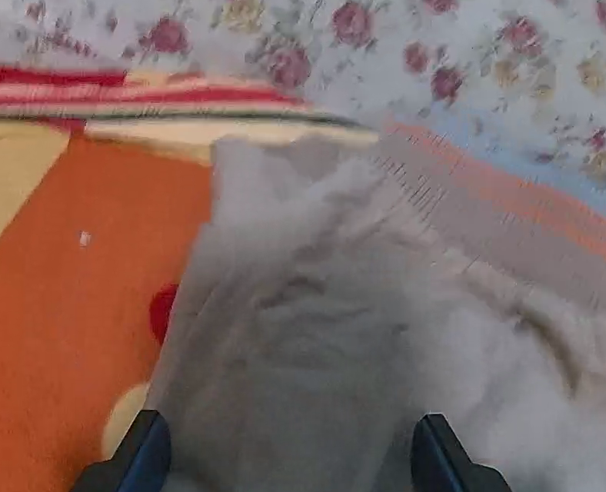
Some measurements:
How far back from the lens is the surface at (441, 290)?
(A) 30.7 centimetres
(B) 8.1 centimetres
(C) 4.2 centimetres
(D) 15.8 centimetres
D
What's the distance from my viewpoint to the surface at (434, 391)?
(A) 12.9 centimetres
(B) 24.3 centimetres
A
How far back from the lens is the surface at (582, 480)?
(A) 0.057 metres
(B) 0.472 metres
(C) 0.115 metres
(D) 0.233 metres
C
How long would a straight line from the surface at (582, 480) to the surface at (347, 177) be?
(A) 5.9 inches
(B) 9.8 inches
A
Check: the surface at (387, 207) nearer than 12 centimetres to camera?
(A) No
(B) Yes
A
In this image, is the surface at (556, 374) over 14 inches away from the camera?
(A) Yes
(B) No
B
